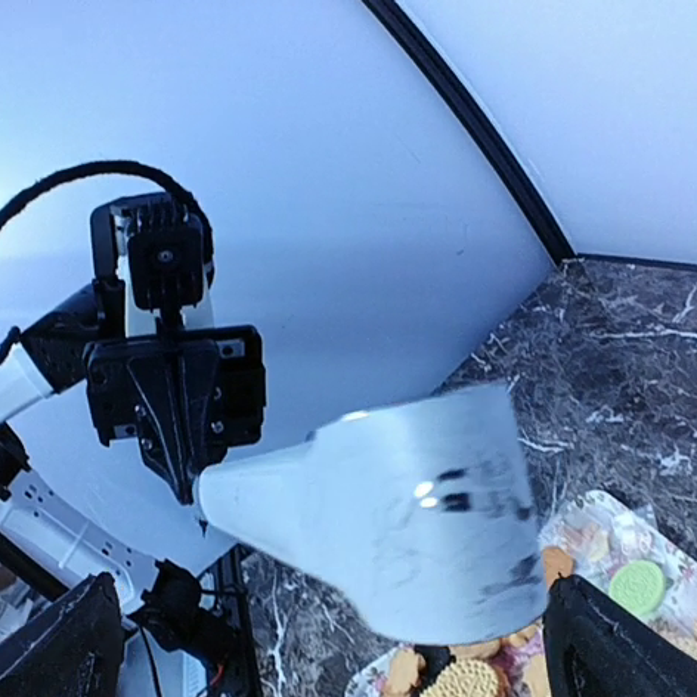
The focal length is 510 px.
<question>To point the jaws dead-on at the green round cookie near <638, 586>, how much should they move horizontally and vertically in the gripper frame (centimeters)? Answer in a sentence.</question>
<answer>To center the green round cookie near <638, 586> on the tool axis, the gripper moves 22 cm to the right and 19 cm down.</answer>
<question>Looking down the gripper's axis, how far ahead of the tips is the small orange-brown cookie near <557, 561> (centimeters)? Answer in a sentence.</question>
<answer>Looking down the gripper's axis, the fingertips are behind the small orange-brown cookie near <557, 561> by 20 cm.</answer>
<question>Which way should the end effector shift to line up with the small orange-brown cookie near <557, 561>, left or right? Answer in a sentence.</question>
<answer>With respect to the fingers, the small orange-brown cookie near <557, 561> is located on the right.</answer>
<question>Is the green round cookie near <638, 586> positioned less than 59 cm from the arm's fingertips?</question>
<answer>yes</answer>
